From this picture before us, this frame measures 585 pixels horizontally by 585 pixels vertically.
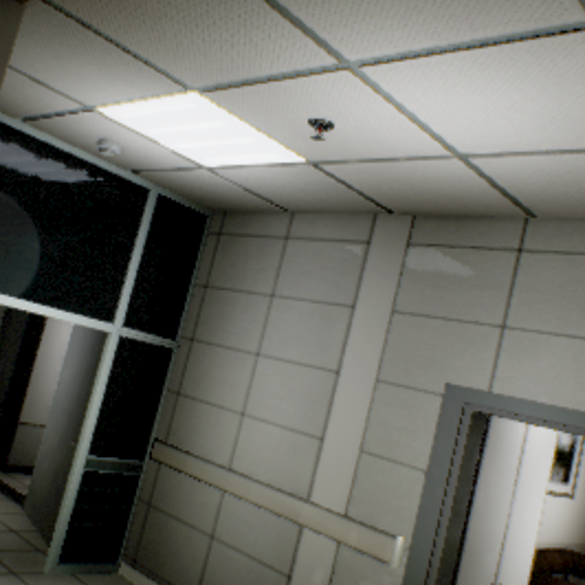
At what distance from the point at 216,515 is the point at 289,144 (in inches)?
118

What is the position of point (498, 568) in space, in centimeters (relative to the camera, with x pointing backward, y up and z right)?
(-513, -196, 143)

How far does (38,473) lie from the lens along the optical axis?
6853 millimetres

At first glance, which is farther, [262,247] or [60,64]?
[262,247]

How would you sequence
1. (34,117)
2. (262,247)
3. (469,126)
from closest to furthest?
(469,126), (34,117), (262,247)

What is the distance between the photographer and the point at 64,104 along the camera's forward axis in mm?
4321

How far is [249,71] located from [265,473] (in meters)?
3.13

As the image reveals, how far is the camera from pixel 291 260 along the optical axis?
18.5 ft

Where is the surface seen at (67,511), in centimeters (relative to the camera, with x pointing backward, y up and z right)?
(-553, -177, -184)

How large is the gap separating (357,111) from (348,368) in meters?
2.13

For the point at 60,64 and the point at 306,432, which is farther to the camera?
the point at 306,432

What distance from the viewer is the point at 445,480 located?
4.37m

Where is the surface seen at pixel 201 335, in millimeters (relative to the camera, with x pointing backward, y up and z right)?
(-6099, -376, -825)

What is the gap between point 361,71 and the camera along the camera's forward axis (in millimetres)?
3034

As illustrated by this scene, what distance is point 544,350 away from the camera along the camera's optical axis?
13.9 ft

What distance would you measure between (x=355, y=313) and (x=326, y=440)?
925mm

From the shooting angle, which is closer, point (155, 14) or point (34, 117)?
point (155, 14)

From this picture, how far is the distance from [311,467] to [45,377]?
16.3 feet

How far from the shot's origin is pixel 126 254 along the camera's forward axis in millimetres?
5757

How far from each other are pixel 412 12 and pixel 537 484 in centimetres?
413

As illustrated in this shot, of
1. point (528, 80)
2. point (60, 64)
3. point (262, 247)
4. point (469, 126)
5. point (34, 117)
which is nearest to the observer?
point (528, 80)

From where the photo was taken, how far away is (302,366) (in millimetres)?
5311

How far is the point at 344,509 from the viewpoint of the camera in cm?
475
